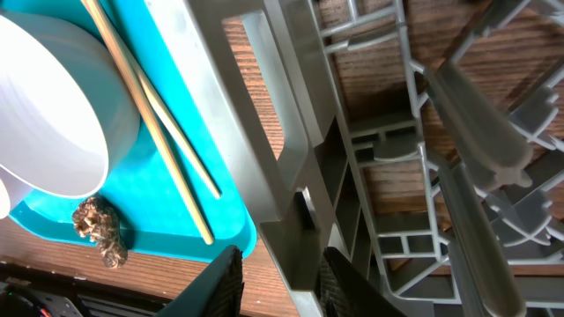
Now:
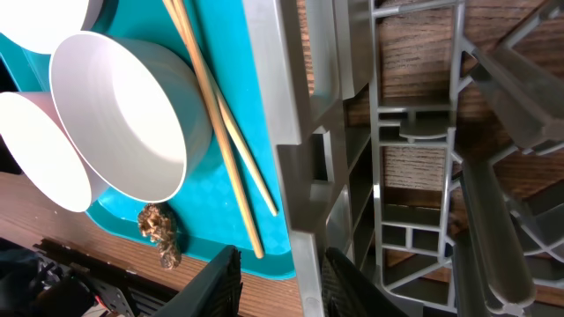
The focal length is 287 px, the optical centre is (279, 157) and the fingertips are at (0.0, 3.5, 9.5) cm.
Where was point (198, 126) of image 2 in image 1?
[120, 111]
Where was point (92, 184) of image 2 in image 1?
[9, 187]
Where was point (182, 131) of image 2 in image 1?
[97, 115]
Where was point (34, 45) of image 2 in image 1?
out of view
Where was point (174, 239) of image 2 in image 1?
[117, 236]
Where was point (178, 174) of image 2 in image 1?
[100, 162]
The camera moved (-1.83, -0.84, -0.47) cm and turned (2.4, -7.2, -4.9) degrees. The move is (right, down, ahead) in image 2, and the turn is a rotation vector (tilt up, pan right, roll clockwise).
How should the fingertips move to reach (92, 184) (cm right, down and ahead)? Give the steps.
Same point in image 1: (9, 187)
Lens distortion: small
Without the rotation = (9, 187) rotated by (-2.4, 7.2, 4.9) degrees = (67, 176)
Parallax in x = 67 - 92 = -25 px
Pixels from centre = 67 - 279 = -212 px
Depth = (focal length · move right - pixels from centre · move ahead) / parallax = (287 · (-1.83) - (-212) · (-0.47)) / (-25) = (-525.21 - 99.64) / (-25) = -624.85 / (-25) = 25.0 cm
Right of the camera = (x - centre x) · depth / focal length = (92 - 279) · 25.0 / 287 = -16.3 cm
Down from the camera = (y - centre y) · depth / focal length = (184 - 157) · 25.0 / 287 = 2.4 cm
From the fingertips = (right, down, depth) - fingertips = (-16.3, 2.4, 25.0) - (0.0, 3.5, 9.5) = (-16.3, -1.1, 15.5) cm
Between the fingers? no
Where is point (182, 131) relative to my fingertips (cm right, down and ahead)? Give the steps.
Same point in image 1: (97, 115)
Lens distortion: small
Without the rotation = (97, 115) rotated by (-2.4, 7.2, 4.9) degrees = (148, 117)
Parallax in x = 148 - 182 = -34 px
Pixels from centre = 148 - 279 = -131 px
Depth = (focal length · move right - pixels from centre · move ahead) / parallax = (287 · (-1.83) - (-131) · (-0.47)) / (-34) = (-525.21 - 61.57) / (-34) = -586.78 / (-34) = 17.3 cm
Right of the camera = (x - centre x) · depth / focal length = (182 - 279) · 17.3 / 287 = -5.8 cm
Down from the camera = (y - centre y) · depth / focal length = (131 - 157) · 17.3 / 287 = -1.6 cm
From the fingertips = (right, down, depth) - fingertips = (-5.8, -1.6, 17.3) - (0.0, 3.5, 9.5) = (-5.8, -5.1, 7.8) cm
Between the fingers? no
